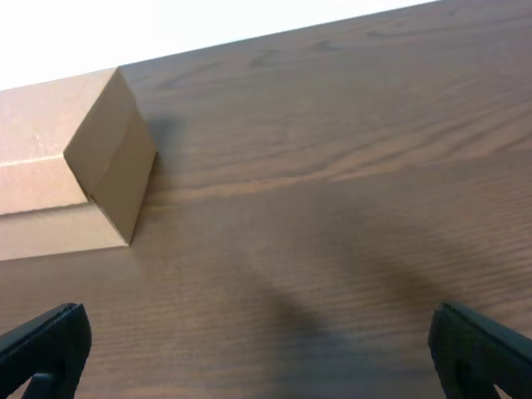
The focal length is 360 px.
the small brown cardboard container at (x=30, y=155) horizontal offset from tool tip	left: 0.15 metres
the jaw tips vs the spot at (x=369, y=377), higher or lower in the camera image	higher
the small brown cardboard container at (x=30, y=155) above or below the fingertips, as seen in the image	above
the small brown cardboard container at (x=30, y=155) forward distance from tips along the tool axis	0.16 metres
